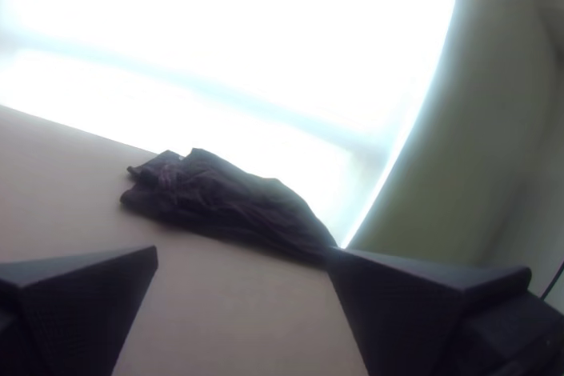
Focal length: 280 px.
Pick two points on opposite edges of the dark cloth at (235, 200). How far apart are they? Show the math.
Real size ≈ 34.3 cm
Endpoints: (127, 171), (324, 225)
Size in pixels = √((324 - 127)² + (225 - 171)²) = 204 px
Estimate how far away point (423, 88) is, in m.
0.649
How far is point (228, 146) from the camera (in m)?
0.671
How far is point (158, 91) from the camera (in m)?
0.603
